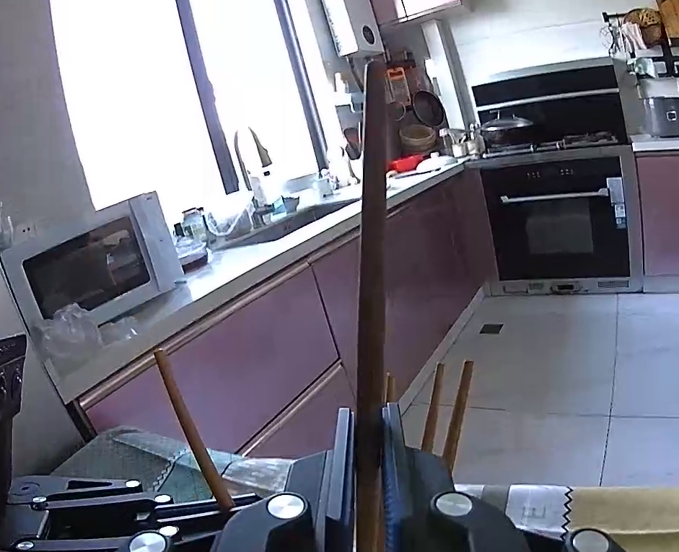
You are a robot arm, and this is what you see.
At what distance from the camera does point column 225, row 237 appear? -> 155.4 cm or so.
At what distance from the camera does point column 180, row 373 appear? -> 84.9 cm or so.
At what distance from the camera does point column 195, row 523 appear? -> 14.5 cm or so.
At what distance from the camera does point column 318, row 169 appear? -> 240.8 cm or so.
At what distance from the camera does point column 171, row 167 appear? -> 162.0 cm or so.
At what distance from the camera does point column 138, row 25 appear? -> 145.6 cm or so.
